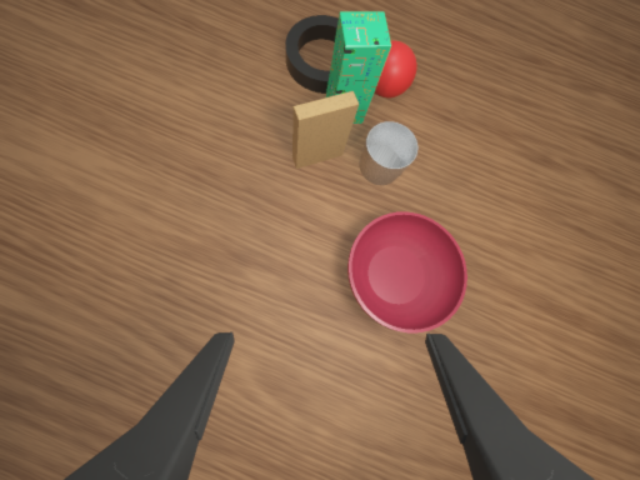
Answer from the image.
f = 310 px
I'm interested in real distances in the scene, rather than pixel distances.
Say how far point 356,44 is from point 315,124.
84 millimeters

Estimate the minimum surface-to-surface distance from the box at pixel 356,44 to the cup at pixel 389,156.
36 millimeters

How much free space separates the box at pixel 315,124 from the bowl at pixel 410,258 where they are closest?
104 millimeters

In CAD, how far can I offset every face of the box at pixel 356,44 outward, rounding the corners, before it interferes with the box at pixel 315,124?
31 millimeters

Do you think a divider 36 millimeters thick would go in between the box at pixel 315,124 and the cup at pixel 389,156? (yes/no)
no

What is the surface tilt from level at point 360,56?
90°

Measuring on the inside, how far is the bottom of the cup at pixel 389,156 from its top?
46 millimeters

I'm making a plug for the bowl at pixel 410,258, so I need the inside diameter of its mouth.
125 millimeters

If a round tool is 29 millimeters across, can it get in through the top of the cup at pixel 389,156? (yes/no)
yes

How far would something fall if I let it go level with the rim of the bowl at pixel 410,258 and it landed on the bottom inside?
40 millimeters

